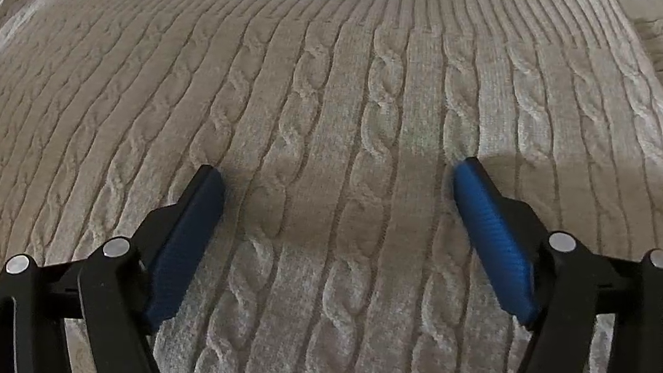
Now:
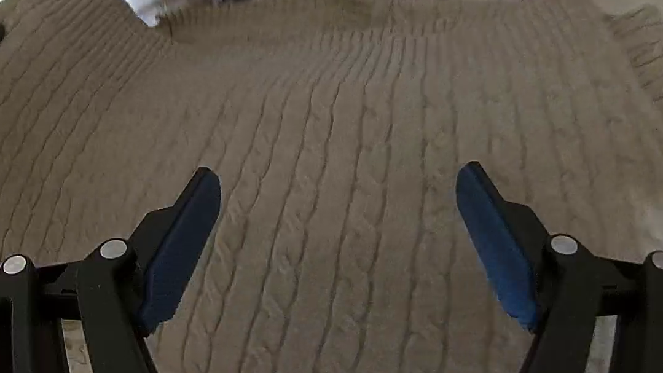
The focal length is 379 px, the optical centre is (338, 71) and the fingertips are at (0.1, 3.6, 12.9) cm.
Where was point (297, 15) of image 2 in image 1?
out of view
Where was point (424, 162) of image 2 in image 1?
[443, 132]
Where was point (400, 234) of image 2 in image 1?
[412, 213]
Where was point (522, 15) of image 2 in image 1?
out of view
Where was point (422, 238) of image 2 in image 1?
[438, 221]
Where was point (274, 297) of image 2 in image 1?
[244, 275]
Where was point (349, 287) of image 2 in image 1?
[345, 272]
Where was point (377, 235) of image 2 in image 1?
[385, 210]
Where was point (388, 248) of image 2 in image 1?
[397, 228]
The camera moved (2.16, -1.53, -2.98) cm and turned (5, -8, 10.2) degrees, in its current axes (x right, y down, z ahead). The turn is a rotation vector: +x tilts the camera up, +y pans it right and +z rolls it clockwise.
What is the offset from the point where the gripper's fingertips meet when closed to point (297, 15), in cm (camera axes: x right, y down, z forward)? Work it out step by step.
Match in image 1: out of view, so can't triangulate
Depth by eye ≈ 27.0 cm
Right of the camera = (x − centre x) × depth / focal length = (297 − 338) × 27.0 / 379 = -2.9 cm
Down from the camera = (y − centre y) × depth / focal length = (15 − 71) × 27.0 / 379 = -4.0 cm
From the fingertips = (right, down, depth) − fingertips = (-2.9, -4.0, 27.0) − (0.1, 3.6, 12.9) = (-3.0, -7.6, 14.1) cm
Would closing now pinch that exact spot? no
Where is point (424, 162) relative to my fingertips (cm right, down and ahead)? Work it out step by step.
Match in image 1: (443, 132)
Lens distortion: small
Without the rotation = (443, 132) rotated by (-5, 8, -10.2) degrees = (518, 145)
Shift in x = 518 − 424 = 94 px
Pixels from centre = 518 − 338 = 180 px
Depth = (focal length × move right − pixels from centre × move ahead) / shift = (379 × 2.16 − 180 × (-2.98)) / 94 = (818.64 − (-536.4)) / 94 = 1355.04 / 94 = 14.4 cm
Right of the camera ≈ 3.4 cm
Down from the camera ≈ 3.6 cm
From the fingertips = (right, down, depth) − fingertips = (3.4, 3.6, 14.4) − (0.1, 3.6, 12.9) = (3.3, 0.0, 1.5) cm
Would closing now pinch that exact spot? no
